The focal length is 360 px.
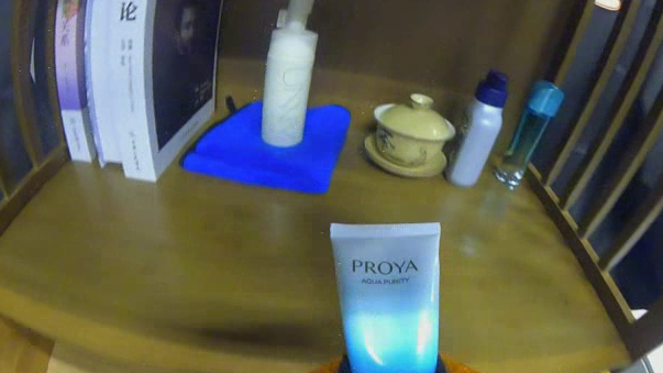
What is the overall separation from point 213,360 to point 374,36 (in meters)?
0.38

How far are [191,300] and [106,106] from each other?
0.20 metres

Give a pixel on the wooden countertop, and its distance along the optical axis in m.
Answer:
[174,262], 0.229 m

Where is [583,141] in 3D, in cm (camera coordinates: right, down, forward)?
(26.4, -6.1, 31.4)

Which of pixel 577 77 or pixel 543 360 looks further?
pixel 577 77

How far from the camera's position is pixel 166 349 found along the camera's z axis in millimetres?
174

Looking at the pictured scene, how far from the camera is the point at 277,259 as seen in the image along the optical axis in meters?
0.25

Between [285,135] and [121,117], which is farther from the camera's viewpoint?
[285,135]

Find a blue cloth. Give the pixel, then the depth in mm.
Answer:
[267, 150], 330 mm

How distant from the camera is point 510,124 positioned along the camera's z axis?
1.386ft

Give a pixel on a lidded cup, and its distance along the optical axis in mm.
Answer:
(412,130), 317 mm

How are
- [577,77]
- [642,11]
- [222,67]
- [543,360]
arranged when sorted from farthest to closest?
[222,67] > [577,77] > [642,11] > [543,360]

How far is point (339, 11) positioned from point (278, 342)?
1.196 feet

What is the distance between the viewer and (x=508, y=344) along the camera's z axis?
0.20 m

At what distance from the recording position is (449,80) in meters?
0.40

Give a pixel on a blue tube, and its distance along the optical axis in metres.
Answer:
(385, 328), 0.115 metres

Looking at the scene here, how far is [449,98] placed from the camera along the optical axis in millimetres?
416

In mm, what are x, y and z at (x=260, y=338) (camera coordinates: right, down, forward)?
(-45, 100, 191)

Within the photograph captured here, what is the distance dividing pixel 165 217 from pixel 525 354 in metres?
0.29

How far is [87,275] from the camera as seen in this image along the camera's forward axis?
0.20 metres

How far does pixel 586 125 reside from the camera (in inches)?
12.05

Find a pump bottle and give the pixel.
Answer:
[289, 75]
